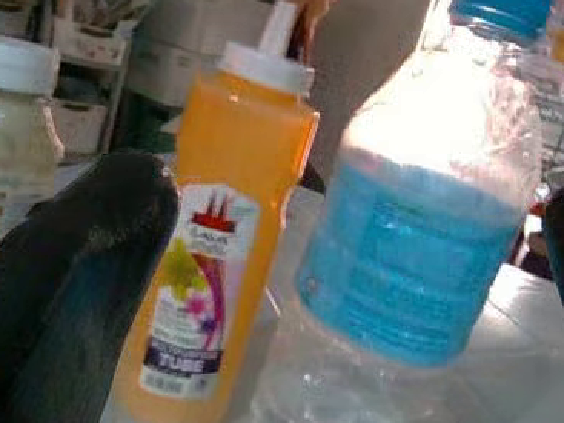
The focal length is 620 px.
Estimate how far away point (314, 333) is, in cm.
21.0
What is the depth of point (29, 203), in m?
0.26
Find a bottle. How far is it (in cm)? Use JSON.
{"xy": [246, 123], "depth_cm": 22.5}
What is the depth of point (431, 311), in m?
0.19
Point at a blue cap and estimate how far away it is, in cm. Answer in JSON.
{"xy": [503, 0], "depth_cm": 17.9}
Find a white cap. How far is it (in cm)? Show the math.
Pixel: (11, 63)
Endpoints: (4, 88), (14, 38)
Span in pixels = sqrt((14 - 4)^2 + (88 - 38)^2) = 51 px
True span: about 2.1 cm
Depth = focal length * true span / span in pixels = 620 * 2.1 / 51 = 25.5 cm
